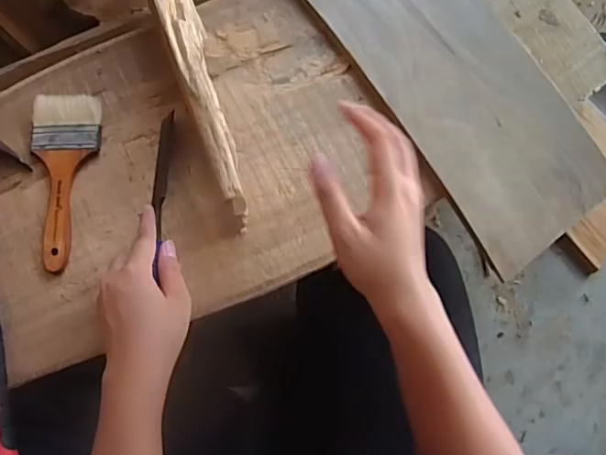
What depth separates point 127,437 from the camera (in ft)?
1.355

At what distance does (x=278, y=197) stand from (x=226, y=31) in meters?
0.203

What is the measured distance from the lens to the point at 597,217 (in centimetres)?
89.8

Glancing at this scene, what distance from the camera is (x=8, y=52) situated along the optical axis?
0.634m

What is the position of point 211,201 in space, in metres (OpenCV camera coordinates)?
(-0.088, -0.025, 0.539)

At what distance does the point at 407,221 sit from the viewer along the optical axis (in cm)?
39.8

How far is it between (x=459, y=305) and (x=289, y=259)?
23.2cm

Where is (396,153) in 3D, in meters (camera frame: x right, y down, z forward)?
(0.069, -0.053, 0.410)

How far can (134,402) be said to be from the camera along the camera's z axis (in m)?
0.419

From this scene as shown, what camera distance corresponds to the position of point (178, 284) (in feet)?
1.547

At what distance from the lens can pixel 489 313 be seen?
2.817 ft

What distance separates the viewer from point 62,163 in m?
0.528

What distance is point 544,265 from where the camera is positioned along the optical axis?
0.878 m

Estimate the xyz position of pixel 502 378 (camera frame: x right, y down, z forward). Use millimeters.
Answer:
(319, 237, 829)
